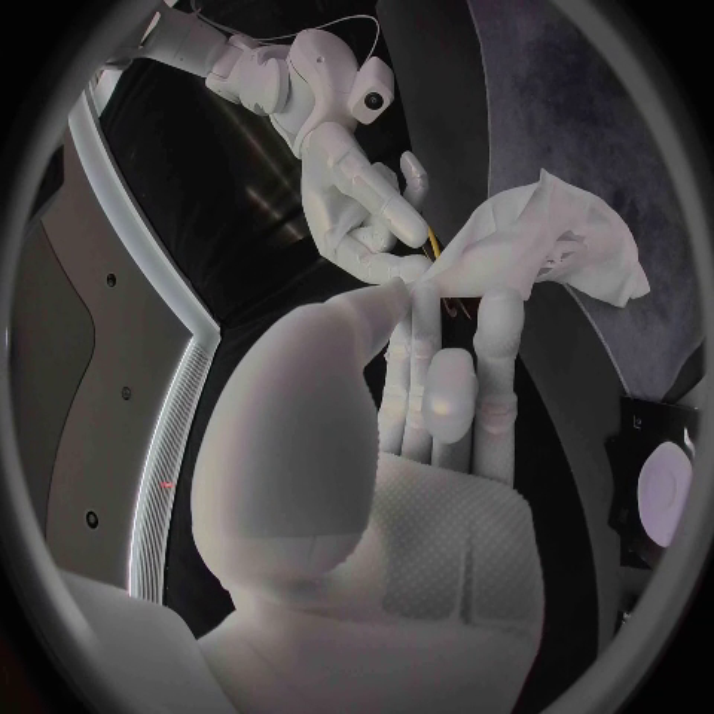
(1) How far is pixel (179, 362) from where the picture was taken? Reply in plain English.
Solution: From the lens, pixel (179, 362) is about 793 millimetres away.
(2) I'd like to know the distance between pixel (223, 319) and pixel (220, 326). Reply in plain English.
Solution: The straight-line distance between pixel (223, 319) and pixel (220, 326) is 41 millimetres.
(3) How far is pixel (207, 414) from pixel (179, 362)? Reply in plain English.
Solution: The Euclidean distance from pixel (207, 414) to pixel (179, 362) measures 297 millimetres.
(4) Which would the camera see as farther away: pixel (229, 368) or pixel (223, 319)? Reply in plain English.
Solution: Looking at pixel (229, 368) and pixel (223, 319), the one further back is pixel (223, 319).
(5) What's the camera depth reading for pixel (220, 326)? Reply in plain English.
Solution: The camera is separated from pixel (220, 326) by 1033 millimetres.
